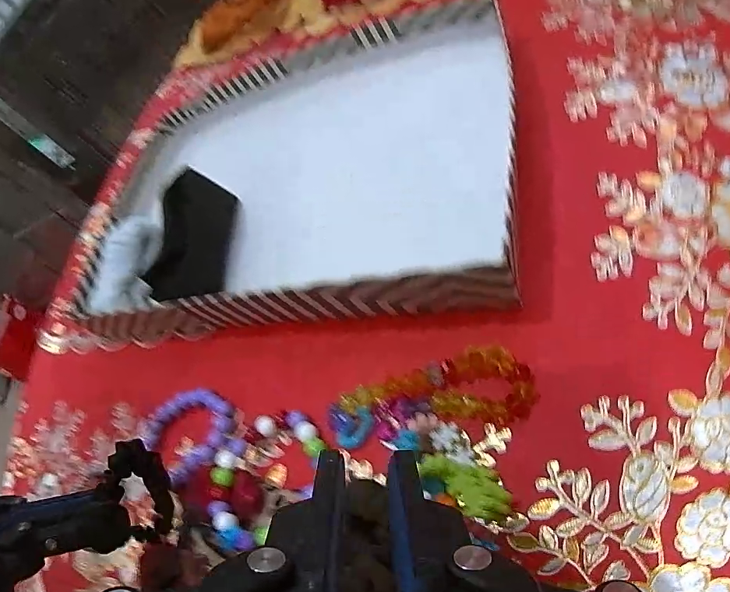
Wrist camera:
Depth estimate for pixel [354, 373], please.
8.9 inches
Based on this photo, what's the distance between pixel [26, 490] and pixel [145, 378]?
7.2 inches
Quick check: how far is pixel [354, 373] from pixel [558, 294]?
4.0 inches
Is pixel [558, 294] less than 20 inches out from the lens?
Yes
